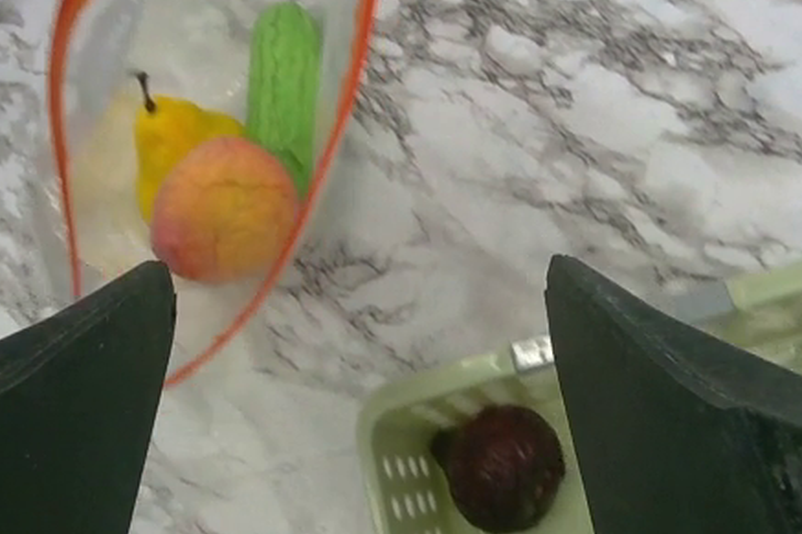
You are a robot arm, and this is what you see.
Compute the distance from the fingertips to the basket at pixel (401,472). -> 16.6 centimeters
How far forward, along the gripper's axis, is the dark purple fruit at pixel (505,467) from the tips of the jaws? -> 1.5 centimeters
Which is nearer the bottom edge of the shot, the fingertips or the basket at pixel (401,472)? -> the basket at pixel (401,472)
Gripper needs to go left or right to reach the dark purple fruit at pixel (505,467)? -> right
